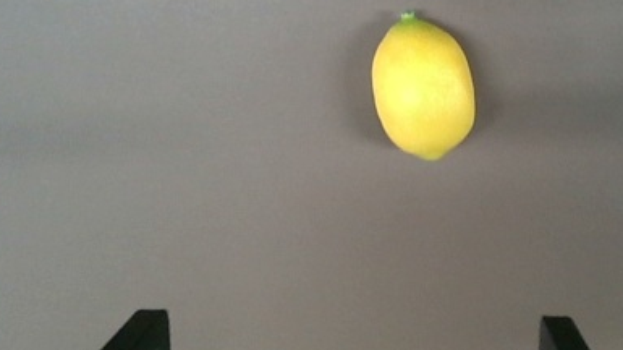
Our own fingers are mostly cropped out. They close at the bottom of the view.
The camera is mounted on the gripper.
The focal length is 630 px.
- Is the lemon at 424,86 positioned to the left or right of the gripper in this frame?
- To grasp the lemon at 424,86, the jaws have to slide right.
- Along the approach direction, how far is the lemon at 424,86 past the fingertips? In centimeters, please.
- The gripper's remaining advance to be level with the lemon at 424,86 is 21.4 centimeters.
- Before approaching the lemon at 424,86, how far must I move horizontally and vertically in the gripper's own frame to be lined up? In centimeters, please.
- The sideways and vertical offset from the gripper's axis to the lemon at 424,86 is 2.8 centimeters to the right and 5.7 centimeters up.
